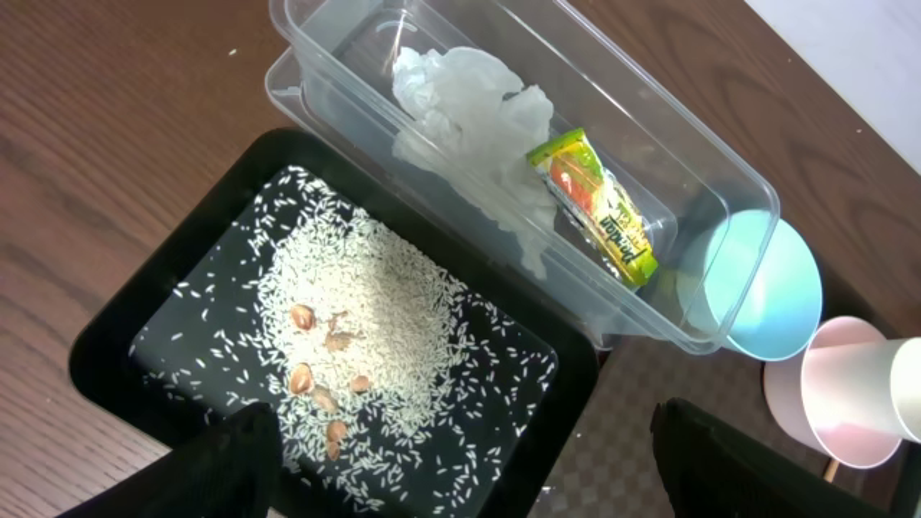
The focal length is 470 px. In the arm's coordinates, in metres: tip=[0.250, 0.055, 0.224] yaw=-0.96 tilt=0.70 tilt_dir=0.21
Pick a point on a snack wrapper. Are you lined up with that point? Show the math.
Snack wrapper: pixel (590, 194)
Where the gripper would land if it went straight down: (355, 370)
Offset right in the picture: about 0.169 m
Offset up in the picture: about 0.132 m
Picture right, in the arm's axes = (cos(yaw), sin(yaw)) = (cos(-0.96), sin(-0.96)) = (0.574, -0.819)
Picture up, in the arm's axes = (-sin(yaw), cos(yaw)) = (0.819, 0.574)
Move = offset right * picture right + offset up * picture up = 0.169 * (0.574, -0.819) + 0.132 * (0.819, 0.574) = (0.205, -0.063) m
Target = tip + move = (0.250, 0.055) + (0.205, -0.063) = (0.455, -0.008) m
Length of the move = sqrt(0.205^2 + (-0.063)^2) = 0.214 m
Lined up (within 0.02 m)? 0.214 >= 0.02, so no
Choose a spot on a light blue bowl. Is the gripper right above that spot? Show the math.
Light blue bowl: pixel (774, 324)
Where the gripper would land if it went straight down: (355, 370)
Offset right in the picture: about 0.348 m
Offset up in the picture: about 0.036 m
Picture right, in the arm's axes = (cos(yaw), sin(yaw)) = (cos(-0.96), sin(-0.96)) = (0.574, -0.819)
Picture up, in the arm's axes = (-sin(yaw), cos(yaw)) = (0.819, 0.574)
Move = offset right * picture right + offset up * picture up = 0.348 * (0.574, -0.819) + 0.036 * (0.819, 0.574) = (0.229, -0.264) m
Target = tip + move = (0.250, 0.055) + (0.229, -0.264) = (0.479, -0.209) m
Length of the move = sqrt(0.229^2 + (-0.264)^2) = 0.349 m
Lined up (within 0.02 m)? 0.349 >= 0.02, so no
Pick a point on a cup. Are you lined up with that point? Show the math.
Cup: pixel (861, 446)
Where the gripper would land if it went straight down: (355, 370)
Offset right in the picture: about 0.402 m
Offset up in the picture: about -0.063 m
Picture right, in the arm's axes = (cos(yaw), sin(yaw)) = (cos(-0.96), sin(-0.96)) = (0.574, -0.819)
Picture up, in the arm's axes = (-sin(yaw), cos(yaw)) = (0.819, 0.574)
Move = offset right * picture right + offset up * picture up = 0.402 * (0.574, -0.819) + (-0.063) * (0.819, 0.574) = (0.179, -0.365) m
Target = tip + move = (0.250, 0.055) + (0.179, -0.365) = (0.429, -0.310) m
Length of the move = sqrt(0.179^2 + (-0.365)^2) = 0.407 m
Lined up (within 0.02 m)? 0.407 >= 0.02, so no
